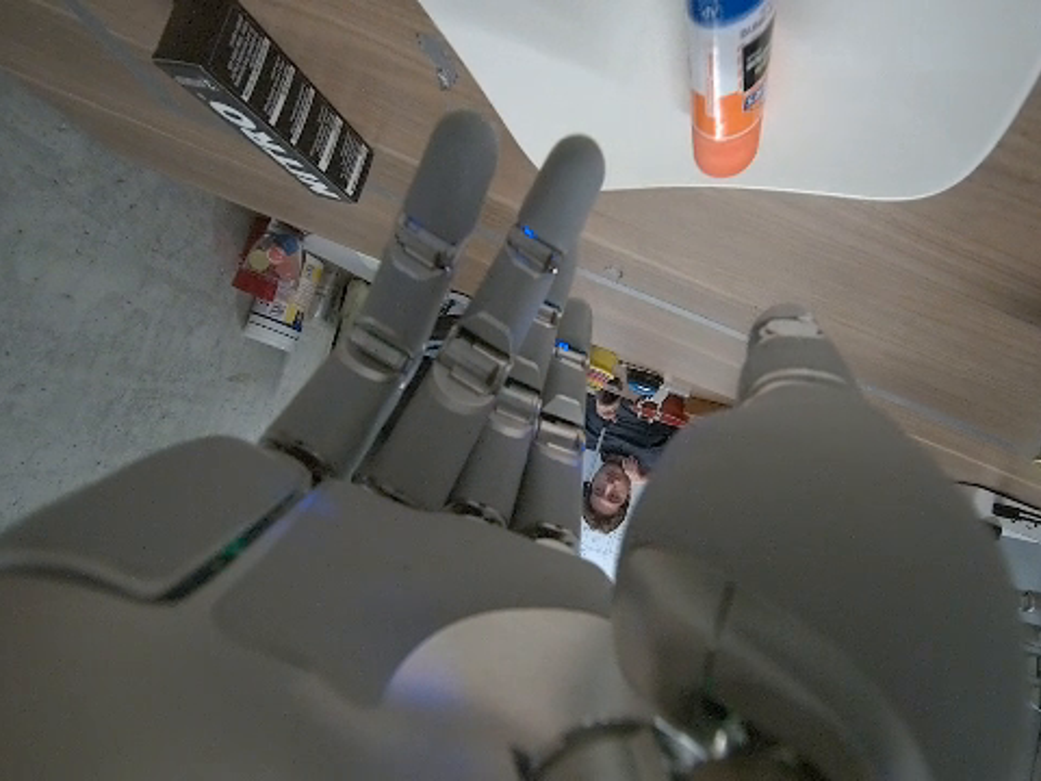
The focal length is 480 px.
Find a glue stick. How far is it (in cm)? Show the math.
Pixel: (721, 133)
Edges: (692, 88), (764, 88)
Apparent size = 764 - 692 = 72 px
True size ~ 2.4 cm
Depth = focal length * true size / apparent size = 480 * 2.4 / 72 = 16.0 cm
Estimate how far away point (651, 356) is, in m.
0.69
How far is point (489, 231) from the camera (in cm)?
45.2
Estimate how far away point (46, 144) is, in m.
0.57
